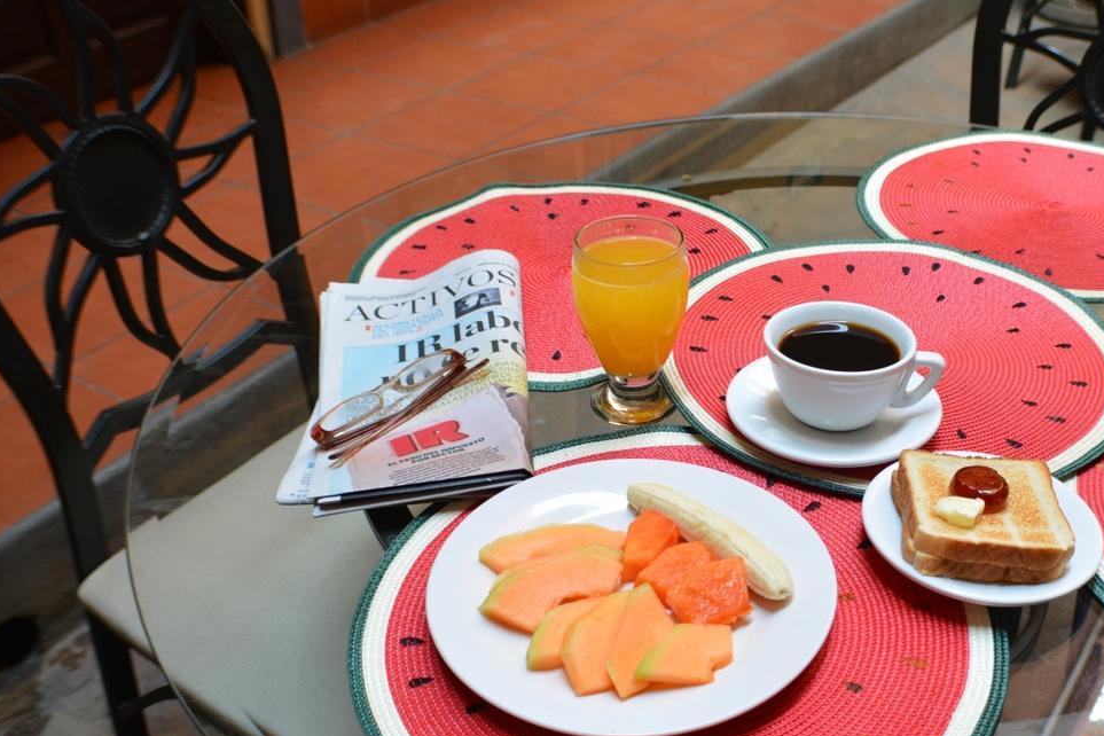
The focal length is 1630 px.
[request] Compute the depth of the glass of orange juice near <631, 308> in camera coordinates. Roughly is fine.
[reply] approximately 1161 millimeters
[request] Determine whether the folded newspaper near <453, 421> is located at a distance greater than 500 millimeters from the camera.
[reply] yes
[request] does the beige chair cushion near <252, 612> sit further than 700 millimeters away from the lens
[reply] yes
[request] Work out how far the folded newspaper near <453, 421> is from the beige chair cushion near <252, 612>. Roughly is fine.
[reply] approximately 186 millimeters
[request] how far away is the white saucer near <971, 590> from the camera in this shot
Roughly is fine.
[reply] approximately 1003 millimeters
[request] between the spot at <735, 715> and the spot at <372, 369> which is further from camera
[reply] the spot at <372, 369>
